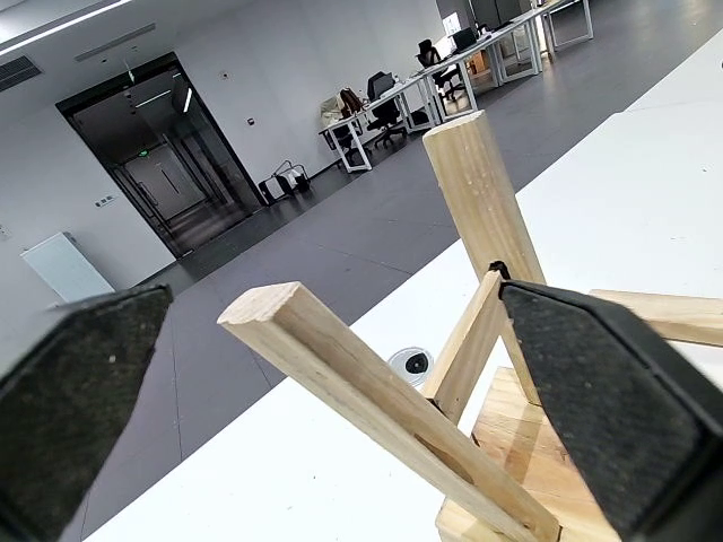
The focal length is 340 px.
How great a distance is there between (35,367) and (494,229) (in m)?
0.203

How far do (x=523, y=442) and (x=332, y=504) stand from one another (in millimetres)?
180

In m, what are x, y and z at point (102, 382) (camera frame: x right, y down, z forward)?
(-0.050, 0.019, 0.066)

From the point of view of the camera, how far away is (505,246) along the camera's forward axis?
20.4cm

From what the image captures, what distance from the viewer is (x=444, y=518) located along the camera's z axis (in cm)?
23.8

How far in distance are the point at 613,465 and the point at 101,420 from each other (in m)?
0.093

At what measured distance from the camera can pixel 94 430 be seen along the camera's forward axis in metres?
0.064

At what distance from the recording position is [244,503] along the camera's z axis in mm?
364

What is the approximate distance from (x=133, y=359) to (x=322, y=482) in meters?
0.319

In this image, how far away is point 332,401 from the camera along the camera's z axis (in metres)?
0.124

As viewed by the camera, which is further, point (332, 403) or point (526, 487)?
point (526, 487)

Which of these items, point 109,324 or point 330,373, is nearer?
point 109,324

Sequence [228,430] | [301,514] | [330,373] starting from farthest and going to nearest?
1. [228,430]
2. [301,514]
3. [330,373]

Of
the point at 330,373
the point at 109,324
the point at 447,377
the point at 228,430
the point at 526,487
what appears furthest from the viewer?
the point at 228,430

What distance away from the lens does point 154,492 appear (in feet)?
1.419

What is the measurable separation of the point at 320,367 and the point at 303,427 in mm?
346

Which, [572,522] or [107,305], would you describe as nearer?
[107,305]

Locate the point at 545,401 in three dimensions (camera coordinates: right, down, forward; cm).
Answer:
(4.4, 2.7, 8.1)

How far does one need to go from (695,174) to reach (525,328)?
0.605 m

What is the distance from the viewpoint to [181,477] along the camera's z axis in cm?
43.5

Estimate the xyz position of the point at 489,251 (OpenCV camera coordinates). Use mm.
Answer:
(81, -21, 212)

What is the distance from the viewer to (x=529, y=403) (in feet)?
0.919

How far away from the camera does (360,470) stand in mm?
331
